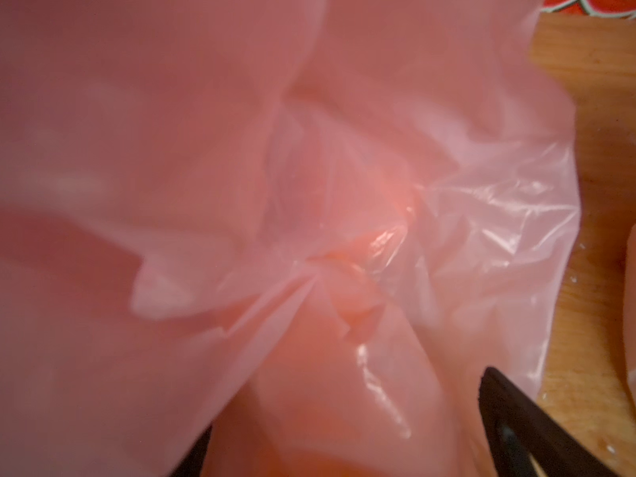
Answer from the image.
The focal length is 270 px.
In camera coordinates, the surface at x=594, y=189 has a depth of 18 centimetres.
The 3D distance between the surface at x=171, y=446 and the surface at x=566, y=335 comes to 20 centimetres.
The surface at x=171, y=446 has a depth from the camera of 8 centimetres.
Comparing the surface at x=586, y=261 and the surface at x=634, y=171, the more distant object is the surface at x=634, y=171.
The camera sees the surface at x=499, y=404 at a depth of 8 centimetres.
